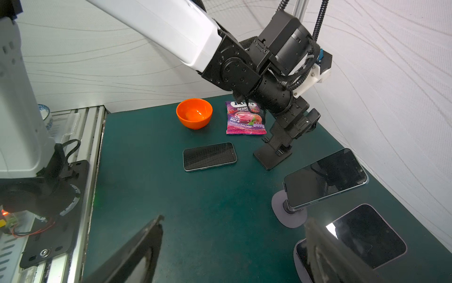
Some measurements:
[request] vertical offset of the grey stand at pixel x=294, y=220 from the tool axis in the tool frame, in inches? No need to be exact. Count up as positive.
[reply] -10
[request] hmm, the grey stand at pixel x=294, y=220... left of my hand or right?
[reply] right
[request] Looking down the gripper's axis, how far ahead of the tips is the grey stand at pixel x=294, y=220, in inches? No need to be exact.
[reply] 7
